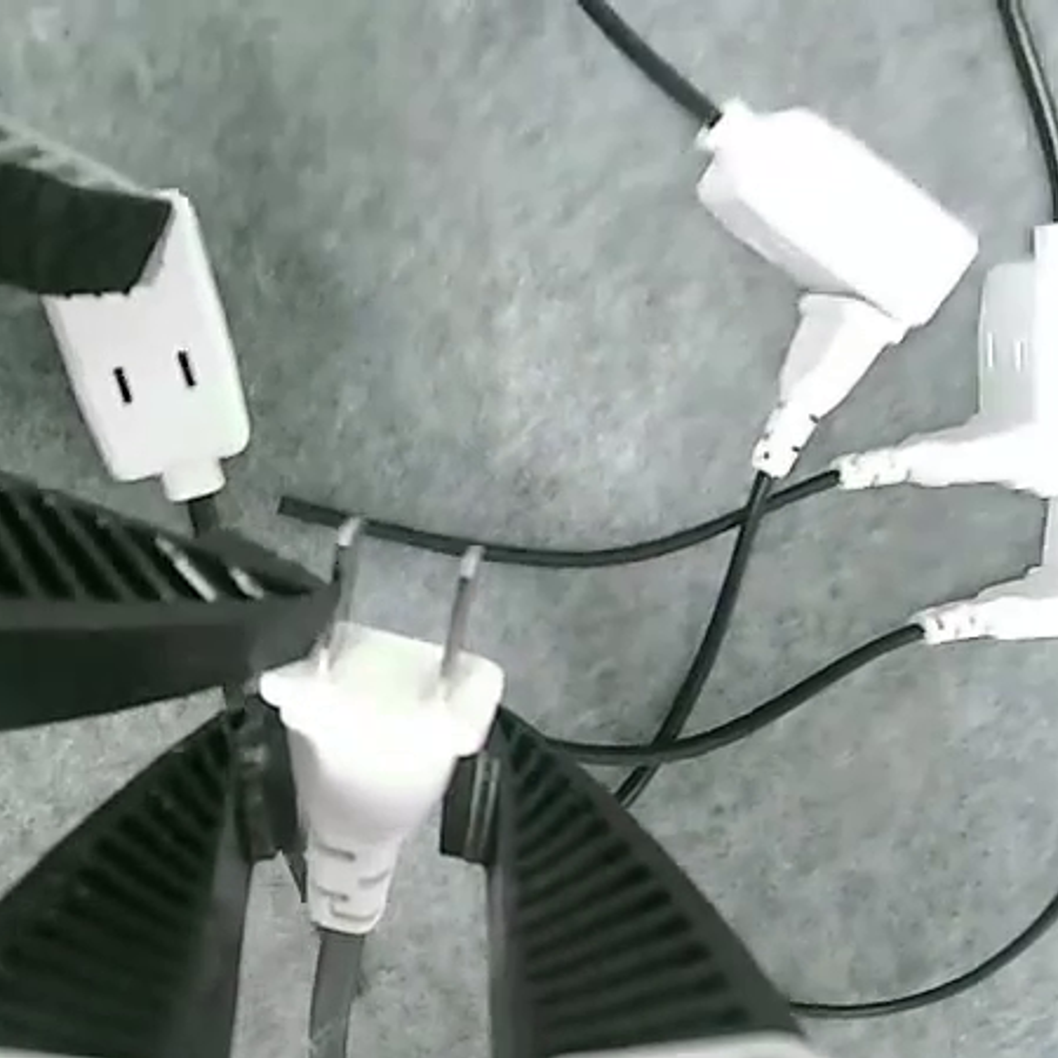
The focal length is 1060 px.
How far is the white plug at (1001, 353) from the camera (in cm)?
23.2
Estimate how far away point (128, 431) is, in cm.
20.0
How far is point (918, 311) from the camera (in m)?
0.21
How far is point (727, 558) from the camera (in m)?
0.25
